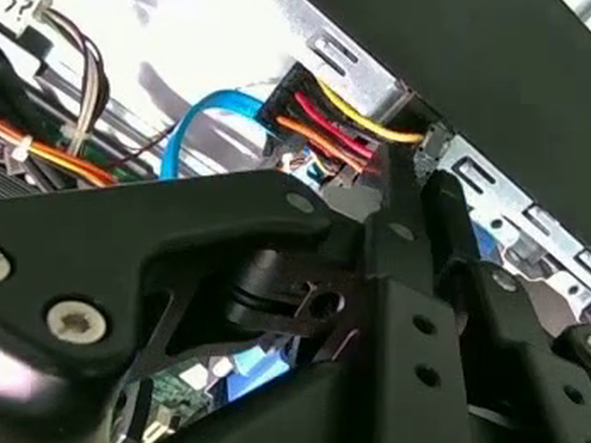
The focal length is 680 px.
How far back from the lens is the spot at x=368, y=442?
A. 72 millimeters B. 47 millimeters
A
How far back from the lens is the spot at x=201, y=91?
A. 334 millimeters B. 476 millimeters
A
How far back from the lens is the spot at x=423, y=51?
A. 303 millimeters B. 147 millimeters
B
